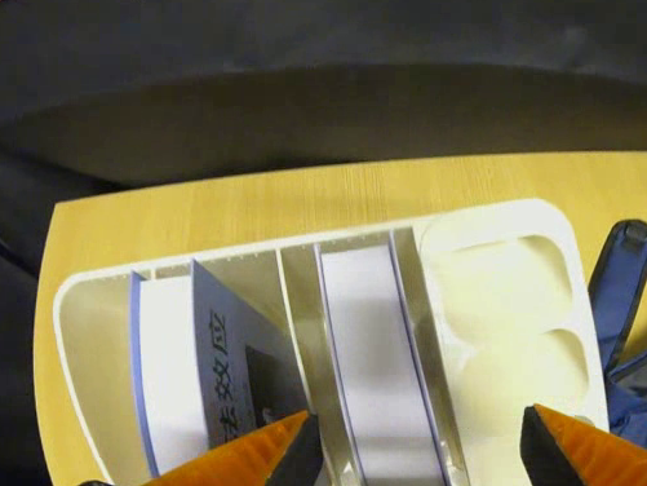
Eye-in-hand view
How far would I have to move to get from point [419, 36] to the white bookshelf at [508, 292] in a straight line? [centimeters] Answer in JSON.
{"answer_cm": 24.1}
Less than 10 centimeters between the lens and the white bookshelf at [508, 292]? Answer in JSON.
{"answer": false}
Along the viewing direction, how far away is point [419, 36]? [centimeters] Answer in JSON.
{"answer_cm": 29.0}
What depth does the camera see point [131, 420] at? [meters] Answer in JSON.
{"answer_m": 0.268}
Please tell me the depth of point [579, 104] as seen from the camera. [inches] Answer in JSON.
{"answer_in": 13.3}
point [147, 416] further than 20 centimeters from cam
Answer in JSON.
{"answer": false}
